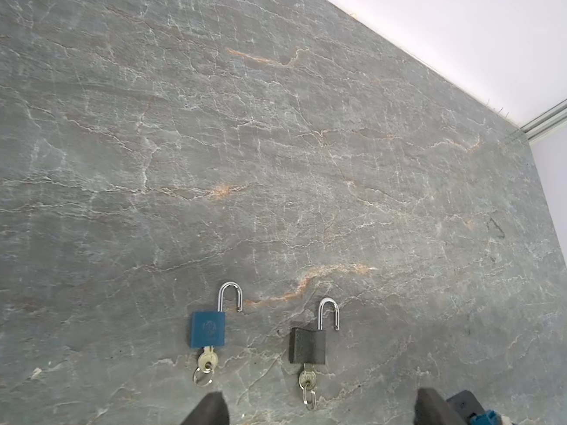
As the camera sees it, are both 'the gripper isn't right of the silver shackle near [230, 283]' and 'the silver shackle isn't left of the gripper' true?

No.

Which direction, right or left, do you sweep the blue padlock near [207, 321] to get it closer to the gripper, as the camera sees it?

Right.

